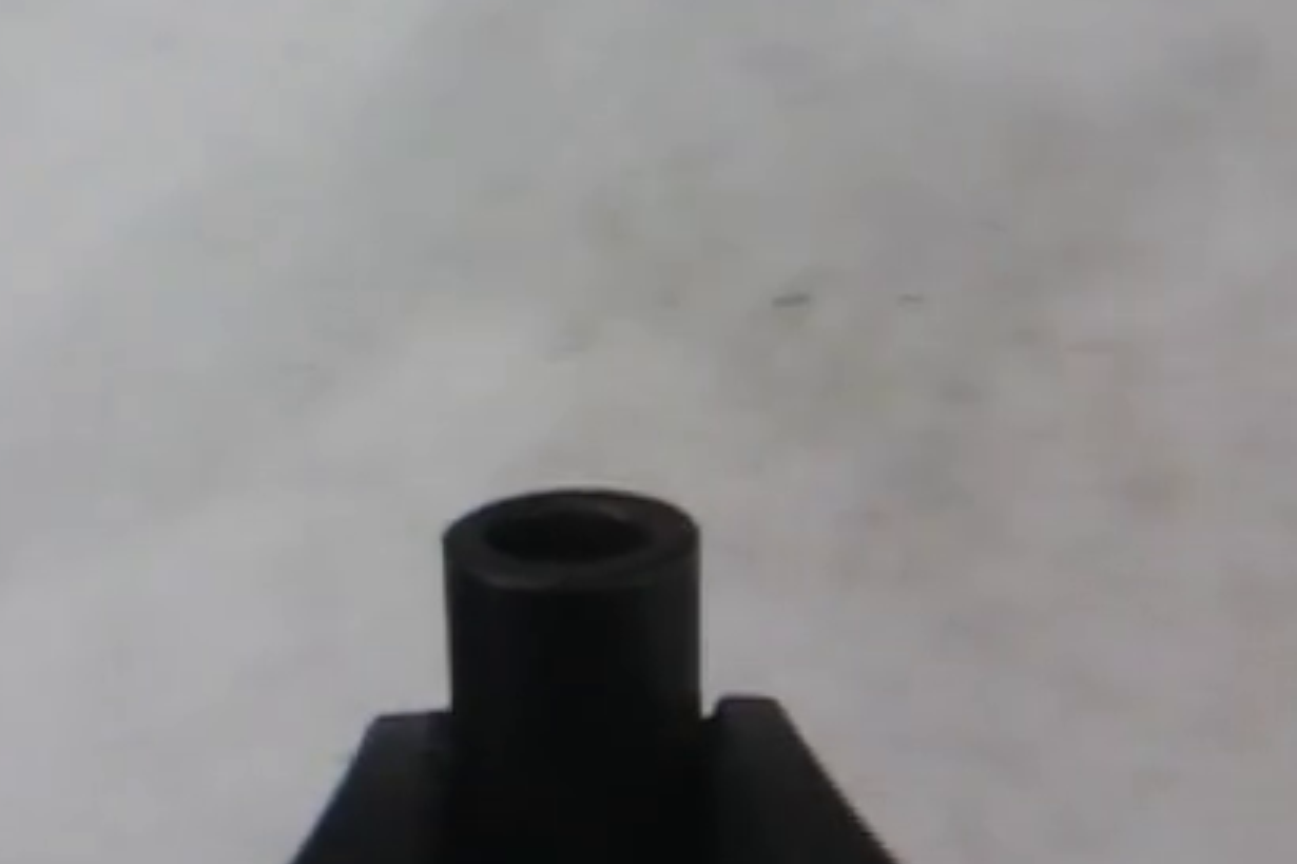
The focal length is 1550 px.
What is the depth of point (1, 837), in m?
0.381
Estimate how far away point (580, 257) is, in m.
0.407
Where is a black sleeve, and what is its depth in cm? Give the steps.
Pixel: (564, 602)
Edges: (450, 762), (700, 762)
Apparent span = 700 - 450 = 250 px
Real span ≈ 1.8 cm
Distance from the camera = focal length · real span / apparent span = 1550 · 1.8 / 250 = 11.2 cm
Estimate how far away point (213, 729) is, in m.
0.375
